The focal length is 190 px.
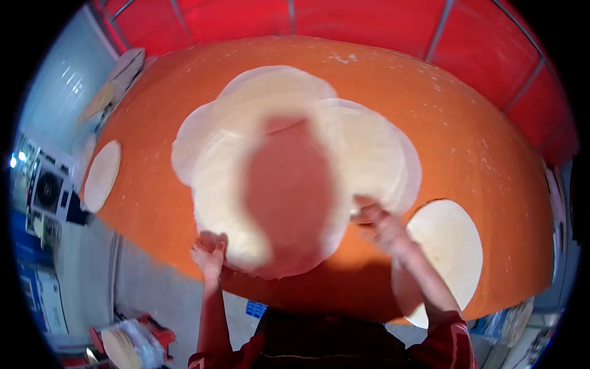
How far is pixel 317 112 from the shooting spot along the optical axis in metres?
0.551

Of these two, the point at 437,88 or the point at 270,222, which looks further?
the point at 437,88

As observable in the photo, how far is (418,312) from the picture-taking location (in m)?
0.365

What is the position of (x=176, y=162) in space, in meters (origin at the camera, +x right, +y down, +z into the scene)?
(-0.424, -0.124, 0.548)

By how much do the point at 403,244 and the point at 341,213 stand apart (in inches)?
7.33

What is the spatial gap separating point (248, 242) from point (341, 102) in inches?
20.50

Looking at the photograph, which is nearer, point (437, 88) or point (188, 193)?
point (188, 193)

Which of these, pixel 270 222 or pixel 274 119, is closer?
pixel 270 222

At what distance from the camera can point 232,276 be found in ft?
1.433

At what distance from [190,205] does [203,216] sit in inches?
2.47

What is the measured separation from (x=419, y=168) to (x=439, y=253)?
26.6 cm

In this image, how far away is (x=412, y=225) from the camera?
44.0 centimetres

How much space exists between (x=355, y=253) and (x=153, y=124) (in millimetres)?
963

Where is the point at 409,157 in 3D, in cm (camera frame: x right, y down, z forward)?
(34.4, -12.9, 50.2)

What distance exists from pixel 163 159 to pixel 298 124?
50.9 cm

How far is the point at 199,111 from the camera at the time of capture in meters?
0.593

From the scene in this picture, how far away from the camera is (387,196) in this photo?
0.468 meters

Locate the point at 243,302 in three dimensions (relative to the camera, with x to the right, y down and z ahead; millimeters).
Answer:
(-400, 757, 1195)

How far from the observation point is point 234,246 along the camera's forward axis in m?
0.452

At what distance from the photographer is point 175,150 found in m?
0.560

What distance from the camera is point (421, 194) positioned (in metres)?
0.468
